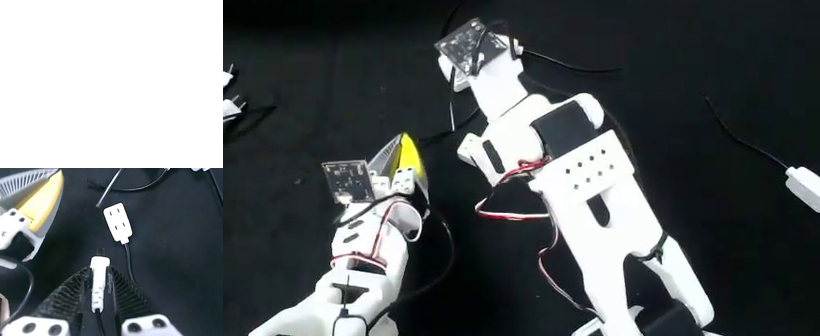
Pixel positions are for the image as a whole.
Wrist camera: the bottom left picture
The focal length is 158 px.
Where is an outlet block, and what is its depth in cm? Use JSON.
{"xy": [118, 222], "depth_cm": 22.3}
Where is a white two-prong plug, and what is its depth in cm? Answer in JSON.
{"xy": [98, 281], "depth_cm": 12.8}
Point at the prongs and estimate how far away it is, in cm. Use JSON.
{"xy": [101, 251], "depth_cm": 14.9}
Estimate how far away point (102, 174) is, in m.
0.239
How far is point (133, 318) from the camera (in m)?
0.081
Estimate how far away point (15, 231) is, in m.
0.131
